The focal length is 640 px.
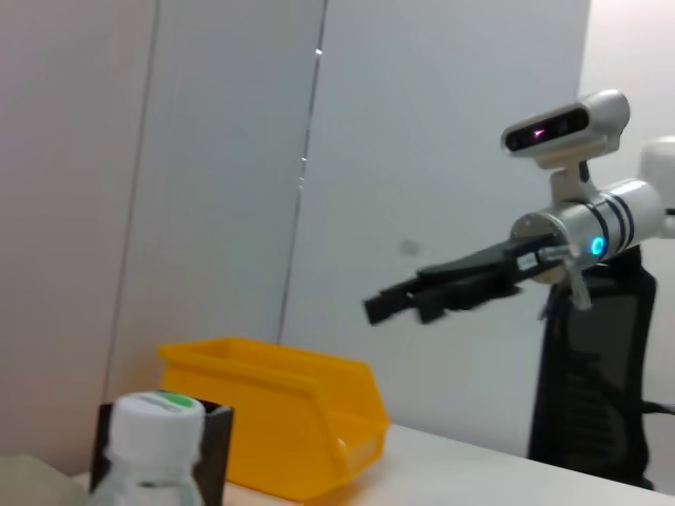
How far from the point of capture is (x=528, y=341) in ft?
2.956

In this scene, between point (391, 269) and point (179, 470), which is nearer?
point (179, 470)

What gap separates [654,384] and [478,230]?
74.03 inches

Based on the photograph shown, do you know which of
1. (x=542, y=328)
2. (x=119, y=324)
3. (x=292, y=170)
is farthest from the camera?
(x=292, y=170)

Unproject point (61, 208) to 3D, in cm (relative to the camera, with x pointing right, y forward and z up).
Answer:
(-24.3, 58.7, 4.3)

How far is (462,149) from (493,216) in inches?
4.32

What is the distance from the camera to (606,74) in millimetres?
2425

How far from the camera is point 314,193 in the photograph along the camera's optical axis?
1.027m

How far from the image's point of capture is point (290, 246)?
1.033 metres

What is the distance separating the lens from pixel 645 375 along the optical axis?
244.6 cm

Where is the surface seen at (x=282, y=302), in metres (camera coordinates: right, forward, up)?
(-0.078, 1.032, -0.075)

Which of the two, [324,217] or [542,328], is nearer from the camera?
[542,328]

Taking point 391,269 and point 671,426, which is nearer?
point 391,269

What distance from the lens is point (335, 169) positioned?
1.016 meters

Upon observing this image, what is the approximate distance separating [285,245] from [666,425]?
2.061m

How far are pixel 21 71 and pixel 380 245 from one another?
575 mm

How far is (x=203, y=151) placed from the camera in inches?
30.46

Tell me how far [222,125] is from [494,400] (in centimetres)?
53.0

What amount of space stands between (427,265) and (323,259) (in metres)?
0.168

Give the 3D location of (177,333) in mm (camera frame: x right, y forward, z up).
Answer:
(-182, 769, -93)

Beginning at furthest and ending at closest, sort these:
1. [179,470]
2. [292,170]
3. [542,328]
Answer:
[292,170] → [542,328] → [179,470]

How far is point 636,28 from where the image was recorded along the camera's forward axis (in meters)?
2.388

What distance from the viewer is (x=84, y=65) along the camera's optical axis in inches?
23.25
